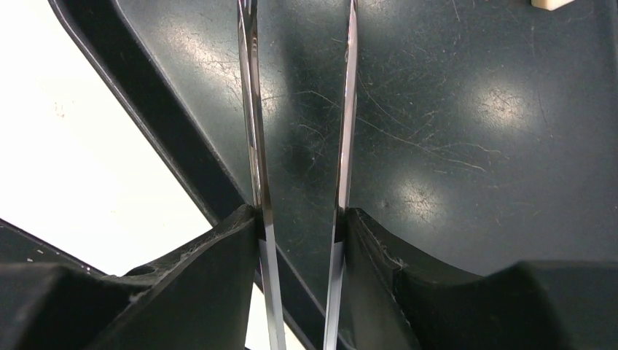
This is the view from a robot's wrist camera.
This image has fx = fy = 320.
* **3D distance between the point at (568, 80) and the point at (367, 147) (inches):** 4.2
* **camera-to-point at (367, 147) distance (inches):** 7.2
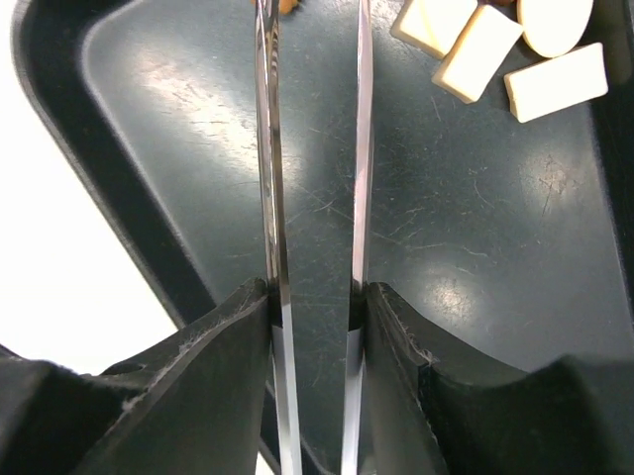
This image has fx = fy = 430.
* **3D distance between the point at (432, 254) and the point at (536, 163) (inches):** 2.6
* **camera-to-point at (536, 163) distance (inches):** 8.0
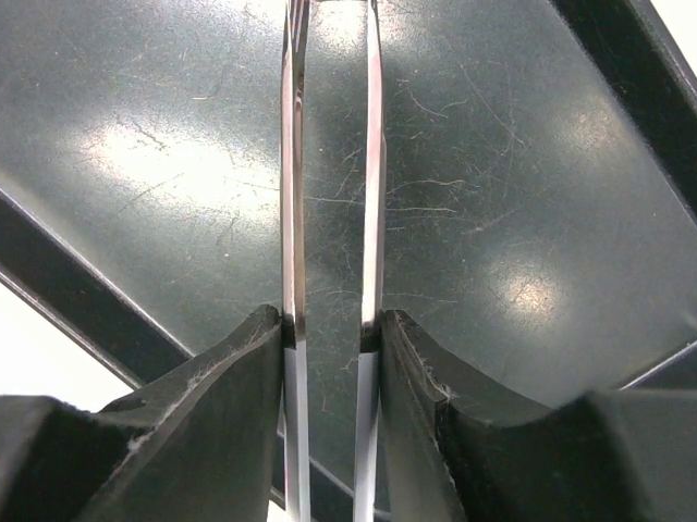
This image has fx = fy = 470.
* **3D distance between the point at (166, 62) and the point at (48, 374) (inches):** 6.5
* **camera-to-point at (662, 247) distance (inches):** 8.1
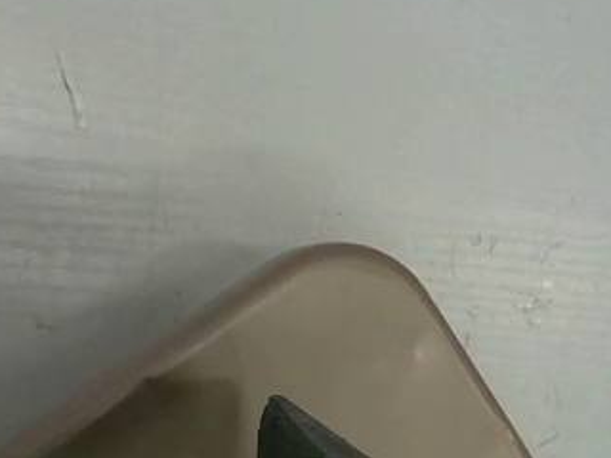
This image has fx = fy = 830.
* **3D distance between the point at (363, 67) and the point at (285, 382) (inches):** 4.2
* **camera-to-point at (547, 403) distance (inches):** 10.4
